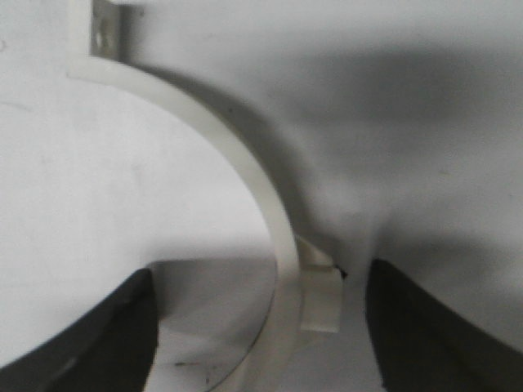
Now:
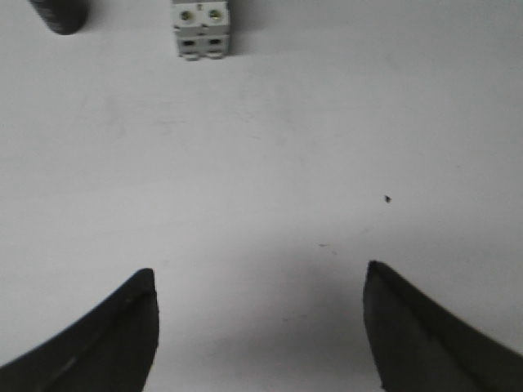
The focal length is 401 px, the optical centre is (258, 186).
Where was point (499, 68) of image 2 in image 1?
out of view
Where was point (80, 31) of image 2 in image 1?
out of view
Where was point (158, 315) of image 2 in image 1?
on the gripper
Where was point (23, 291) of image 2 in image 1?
out of view
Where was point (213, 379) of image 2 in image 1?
out of view
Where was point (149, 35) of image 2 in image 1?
out of view
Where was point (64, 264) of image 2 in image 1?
out of view
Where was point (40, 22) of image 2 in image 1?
out of view
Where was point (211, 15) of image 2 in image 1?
out of view
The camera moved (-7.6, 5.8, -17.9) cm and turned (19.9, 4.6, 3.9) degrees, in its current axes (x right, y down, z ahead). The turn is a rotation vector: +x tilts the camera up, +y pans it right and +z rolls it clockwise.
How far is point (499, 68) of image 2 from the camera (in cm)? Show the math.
In image 1: out of view, so can't triangulate
Estimated depth ≈ 32.3 cm
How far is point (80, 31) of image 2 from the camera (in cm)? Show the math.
In image 1: out of view, so can't triangulate
Estimated depth ≈ 29.2 cm
